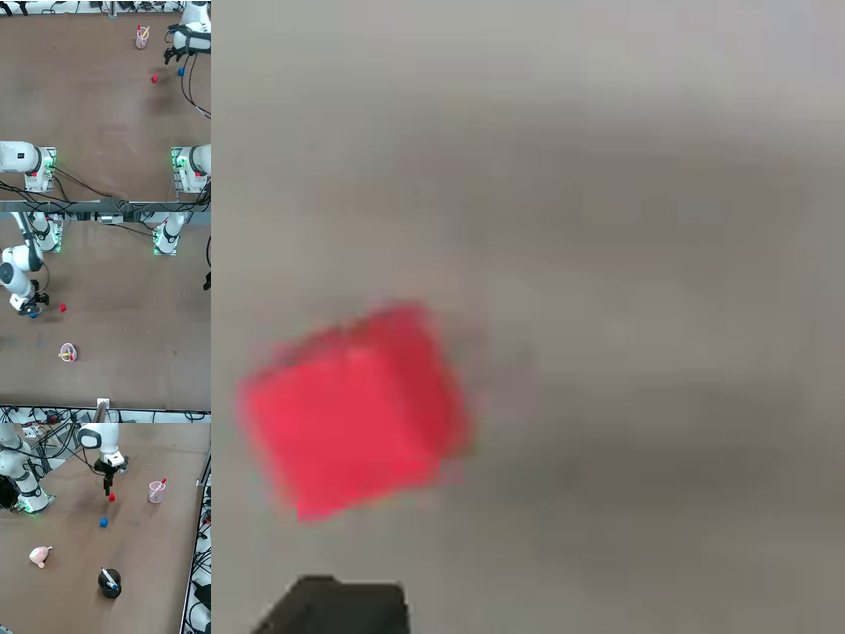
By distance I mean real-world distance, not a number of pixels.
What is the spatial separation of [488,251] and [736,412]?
7.4cm

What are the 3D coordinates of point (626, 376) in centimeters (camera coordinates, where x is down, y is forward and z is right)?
(1.5, 29.2, 2.5)

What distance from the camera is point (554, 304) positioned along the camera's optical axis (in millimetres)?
289

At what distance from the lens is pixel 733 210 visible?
274mm

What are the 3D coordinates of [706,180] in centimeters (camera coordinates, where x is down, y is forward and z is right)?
(-3.3, 27.3, 4.3)

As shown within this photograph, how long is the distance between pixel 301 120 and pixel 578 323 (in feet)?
0.27

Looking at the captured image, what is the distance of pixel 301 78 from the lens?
282 mm

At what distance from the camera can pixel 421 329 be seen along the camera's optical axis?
0.969 feet

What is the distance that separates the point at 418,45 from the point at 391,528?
0.411 ft

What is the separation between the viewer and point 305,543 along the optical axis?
1.051ft

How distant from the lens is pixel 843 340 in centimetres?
28.0

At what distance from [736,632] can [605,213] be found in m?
0.12

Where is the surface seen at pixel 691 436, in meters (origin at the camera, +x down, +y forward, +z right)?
(0.030, 0.294, 0.042)

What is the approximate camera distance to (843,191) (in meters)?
0.27

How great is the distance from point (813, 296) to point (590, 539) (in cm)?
8.8

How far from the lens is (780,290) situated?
27.8 cm

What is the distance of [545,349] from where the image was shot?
0.29 m

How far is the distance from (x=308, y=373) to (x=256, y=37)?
80 millimetres
